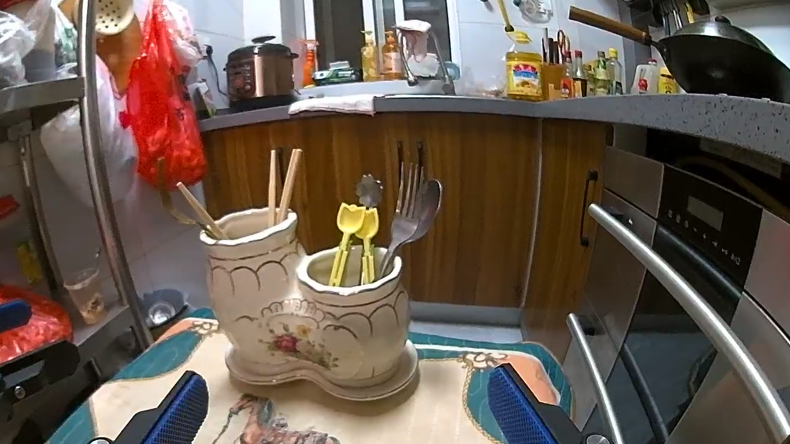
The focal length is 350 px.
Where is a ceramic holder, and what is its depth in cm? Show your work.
Pixel: (290, 325)
Edges: (217, 318), (405, 290)
Span in the image = √((405 - 217)² + (318 - 290)²) = 190 px
Actual span ≈ 15.5 cm
Distance from the camera = focal length × actual span / span in the image = 350 × 15.5 / 190 = 28.6 cm
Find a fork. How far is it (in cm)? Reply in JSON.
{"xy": [404, 225], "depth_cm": 27.4}
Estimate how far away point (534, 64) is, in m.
1.061
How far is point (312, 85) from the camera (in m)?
1.558
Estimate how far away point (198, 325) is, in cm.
41.6
